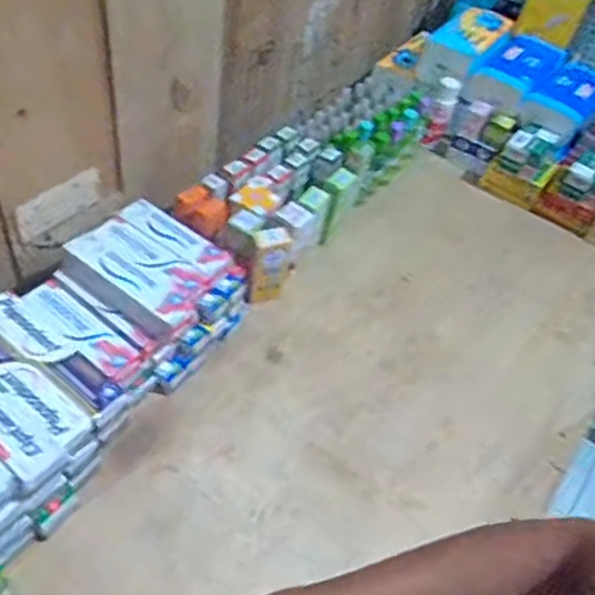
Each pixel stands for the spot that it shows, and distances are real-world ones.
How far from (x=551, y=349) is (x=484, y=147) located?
393mm

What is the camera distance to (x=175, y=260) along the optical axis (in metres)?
0.792

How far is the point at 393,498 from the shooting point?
776mm

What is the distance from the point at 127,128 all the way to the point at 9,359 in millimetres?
343

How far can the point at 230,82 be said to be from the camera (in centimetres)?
97.6

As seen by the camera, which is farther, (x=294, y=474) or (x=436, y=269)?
(x=436, y=269)

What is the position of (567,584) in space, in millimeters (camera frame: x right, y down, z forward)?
(186, 198, 480)

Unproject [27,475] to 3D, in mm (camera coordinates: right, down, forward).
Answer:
(-240, 158, 575)

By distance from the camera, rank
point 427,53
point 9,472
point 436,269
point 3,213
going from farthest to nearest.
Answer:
point 427,53 → point 436,269 → point 3,213 → point 9,472

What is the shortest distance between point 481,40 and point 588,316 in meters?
0.527

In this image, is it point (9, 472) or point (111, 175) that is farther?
point (111, 175)

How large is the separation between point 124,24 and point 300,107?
1.640 ft

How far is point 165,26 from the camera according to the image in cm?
79.8

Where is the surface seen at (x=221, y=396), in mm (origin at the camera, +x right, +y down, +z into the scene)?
(-93, 120, 799)

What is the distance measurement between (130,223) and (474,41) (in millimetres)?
734

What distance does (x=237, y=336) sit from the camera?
84.9 centimetres

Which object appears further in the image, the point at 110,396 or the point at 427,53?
the point at 427,53

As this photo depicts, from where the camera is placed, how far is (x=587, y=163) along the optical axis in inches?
43.23

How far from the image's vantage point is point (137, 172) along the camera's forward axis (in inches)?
35.20

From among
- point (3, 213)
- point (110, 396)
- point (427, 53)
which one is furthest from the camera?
point (427, 53)

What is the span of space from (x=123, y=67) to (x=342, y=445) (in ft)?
1.752

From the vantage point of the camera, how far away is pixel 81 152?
804mm

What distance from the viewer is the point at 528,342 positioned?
0.946 meters
